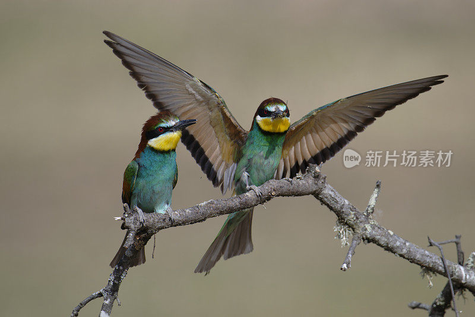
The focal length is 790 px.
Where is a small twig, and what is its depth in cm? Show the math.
Location: (351, 252)
Edges: (343, 270), (358, 234)
Apparent size = sqrt((358 - 343)**2 + (270 - 234)**2) = 39 px
Physical size ~ 4.3 cm
Distance = focal length * physical size / apparent size = 790 * 4.3 / 39 = 87.1 cm
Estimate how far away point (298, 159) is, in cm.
110.9
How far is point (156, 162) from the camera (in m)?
0.945
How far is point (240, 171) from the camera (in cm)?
109.0
